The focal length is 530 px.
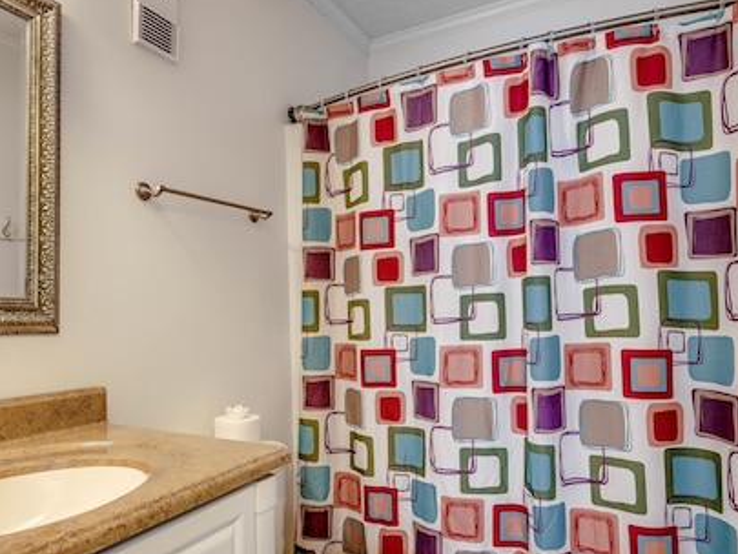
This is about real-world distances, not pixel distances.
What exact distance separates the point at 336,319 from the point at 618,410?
949 mm

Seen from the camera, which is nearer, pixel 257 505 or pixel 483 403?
pixel 257 505

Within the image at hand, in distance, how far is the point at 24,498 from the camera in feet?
3.05

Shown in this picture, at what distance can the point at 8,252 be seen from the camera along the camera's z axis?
3.65ft

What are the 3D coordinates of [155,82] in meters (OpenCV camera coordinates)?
(-0.60, -0.54, 1.47)

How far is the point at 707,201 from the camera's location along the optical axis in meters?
1.41

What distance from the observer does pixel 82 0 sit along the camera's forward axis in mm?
1291

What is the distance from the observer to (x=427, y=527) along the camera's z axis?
171cm

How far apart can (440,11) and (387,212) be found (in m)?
1.12

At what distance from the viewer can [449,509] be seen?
5.46ft

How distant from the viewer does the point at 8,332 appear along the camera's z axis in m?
1.09

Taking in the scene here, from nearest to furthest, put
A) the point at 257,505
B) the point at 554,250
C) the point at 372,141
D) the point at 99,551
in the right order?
1. the point at 99,551
2. the point at 257,505
3. the point at 554,250
4. the point at 372,141

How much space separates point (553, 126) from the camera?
1.58m

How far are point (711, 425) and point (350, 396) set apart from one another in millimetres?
1065

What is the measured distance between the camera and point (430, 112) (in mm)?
1758

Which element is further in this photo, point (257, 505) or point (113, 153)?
point (113, 153)

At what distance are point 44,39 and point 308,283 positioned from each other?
1.09 meters

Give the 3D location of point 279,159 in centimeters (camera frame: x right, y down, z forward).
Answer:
(-34, -44, 196)

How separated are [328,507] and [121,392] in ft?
3.05

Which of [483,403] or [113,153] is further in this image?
[483,403]

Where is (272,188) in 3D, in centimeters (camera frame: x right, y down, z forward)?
(-36, -32, 192)

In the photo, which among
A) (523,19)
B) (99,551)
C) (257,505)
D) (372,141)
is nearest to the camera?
(99,551)

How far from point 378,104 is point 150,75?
75cm
